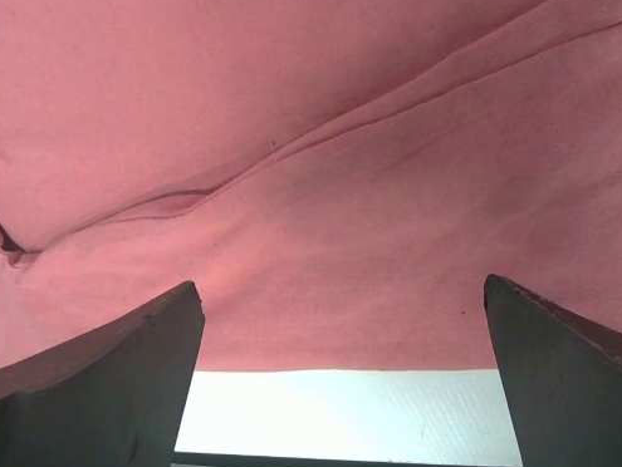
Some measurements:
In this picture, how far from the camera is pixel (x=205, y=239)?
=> Pixel (x=205, y=239) sits about 24.0 cm away.
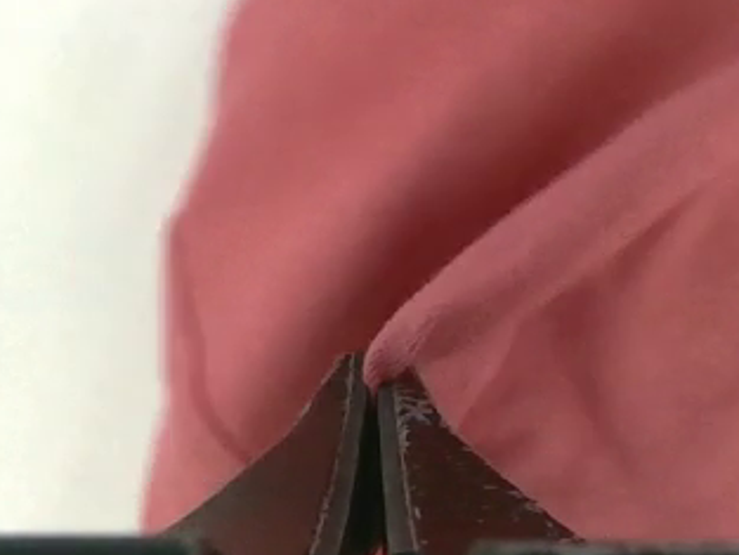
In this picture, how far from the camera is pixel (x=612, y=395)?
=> Pixel (x=612, y=395) sits about 16.1 cm away.
